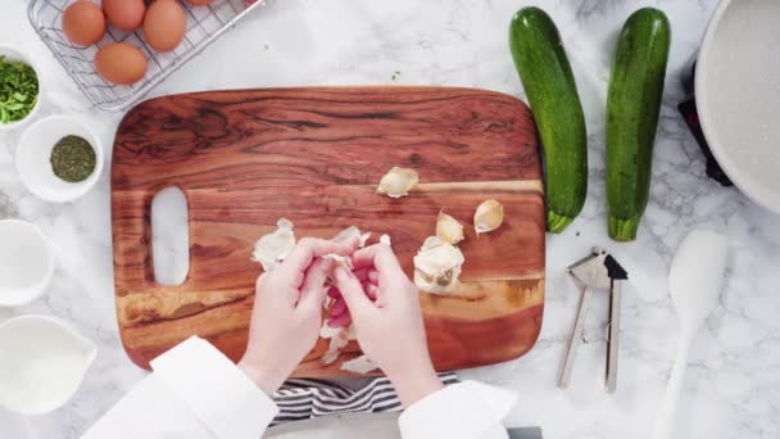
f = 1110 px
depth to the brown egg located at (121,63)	1.118 m.
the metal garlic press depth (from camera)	1.188 m.
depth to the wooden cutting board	1.148 m.
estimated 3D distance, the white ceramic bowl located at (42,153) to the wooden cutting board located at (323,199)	0.293 m.
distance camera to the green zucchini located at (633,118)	1.141 m.
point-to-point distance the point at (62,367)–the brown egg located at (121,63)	0.320 m.
